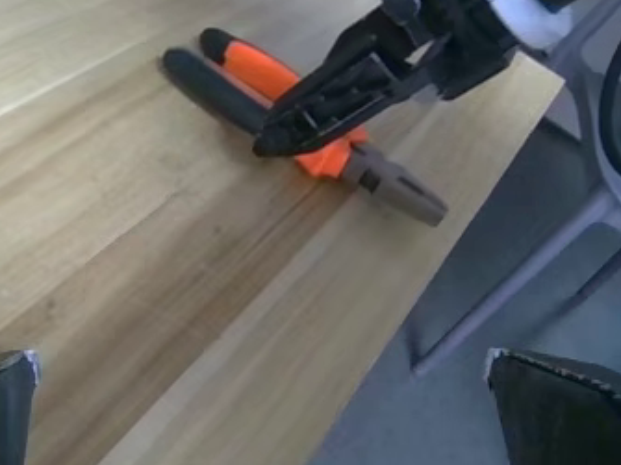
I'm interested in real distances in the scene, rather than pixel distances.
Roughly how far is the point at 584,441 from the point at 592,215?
91.9 cm

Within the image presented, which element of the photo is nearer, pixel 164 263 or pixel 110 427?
pixel 110 427

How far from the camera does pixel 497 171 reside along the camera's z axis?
17.05 inches

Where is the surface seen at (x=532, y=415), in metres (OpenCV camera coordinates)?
(0.028, 0.024, 0.096)

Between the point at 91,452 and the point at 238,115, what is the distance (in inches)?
7.30

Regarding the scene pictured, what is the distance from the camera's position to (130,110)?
1.130 feet

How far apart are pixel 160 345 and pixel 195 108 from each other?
0.145 meters

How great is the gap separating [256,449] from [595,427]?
184mm

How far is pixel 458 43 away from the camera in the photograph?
0.280 metres

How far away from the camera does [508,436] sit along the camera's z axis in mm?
103

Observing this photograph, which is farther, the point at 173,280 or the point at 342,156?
the point at 342,156

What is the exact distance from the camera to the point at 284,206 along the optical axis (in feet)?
1.122

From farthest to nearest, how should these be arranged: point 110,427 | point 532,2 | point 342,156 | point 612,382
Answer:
1. point 342,156
2. point 532,2
3. point 110,427
4. point 612,382

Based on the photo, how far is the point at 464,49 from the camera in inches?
11.09

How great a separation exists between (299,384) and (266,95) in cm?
17.2

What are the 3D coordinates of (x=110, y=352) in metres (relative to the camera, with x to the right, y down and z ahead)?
(-0.071, 0.043, 0.251)

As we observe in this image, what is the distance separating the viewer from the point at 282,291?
1.002 feet

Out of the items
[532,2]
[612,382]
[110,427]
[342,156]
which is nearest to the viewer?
[612,382]

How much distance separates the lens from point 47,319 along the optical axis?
0.818 feet

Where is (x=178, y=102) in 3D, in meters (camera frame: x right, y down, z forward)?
(-0.065, -0.063, 0.362)

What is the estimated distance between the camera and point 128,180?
0.313m

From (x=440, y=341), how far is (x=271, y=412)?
0.897 metres

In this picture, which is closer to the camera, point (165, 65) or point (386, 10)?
point (386, 10)
